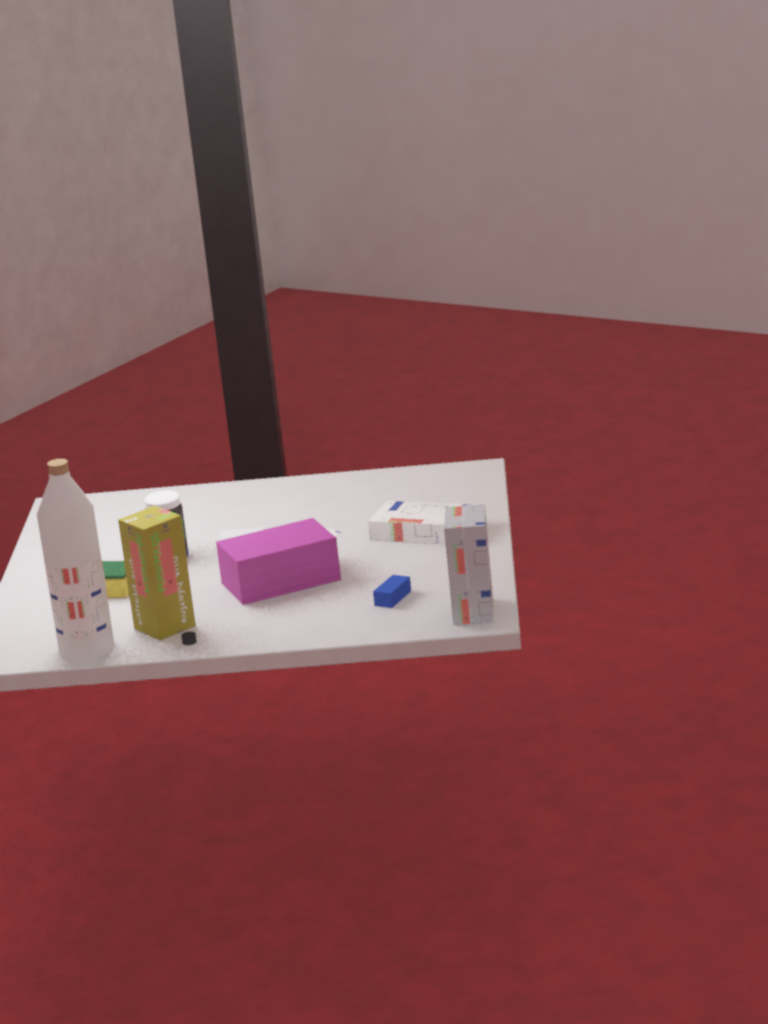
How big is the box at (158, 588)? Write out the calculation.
True span ~ 20.5 cm
Edges: (147, 508), (166, 637)
Apparent span = sqrt((166 - 147)**2 + (637 - 508)**2) = 130 px
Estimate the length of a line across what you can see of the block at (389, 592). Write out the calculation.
True span ~ 7.5 cm
Edges: (375, 605), (409, 576)
Apparent span = sqrt((409 - 375)**2 + (605 - 576)**2) = 45 px
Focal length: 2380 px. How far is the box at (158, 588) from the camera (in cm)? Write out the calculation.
Distance = focal length * true span / apparent span = 2380 * 20.5 / 130 = 375.3 cm
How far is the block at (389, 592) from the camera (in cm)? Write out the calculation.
Distance = focal length * true span / apparent span = 2380 * 7.5 / 45 = 396.7 cm
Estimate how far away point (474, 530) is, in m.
3.599
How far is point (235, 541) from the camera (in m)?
3.863
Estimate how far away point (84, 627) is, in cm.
365.4
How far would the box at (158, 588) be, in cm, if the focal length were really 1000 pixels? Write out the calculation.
Distance = focal length * true span / apparent span = 1000 * 20.5 / 130 = 157.7 cm
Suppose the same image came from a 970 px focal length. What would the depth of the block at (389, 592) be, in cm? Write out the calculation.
Distance = focal length * true span / apparent span = 970 * 7.5 / 45 = 161.7 cm
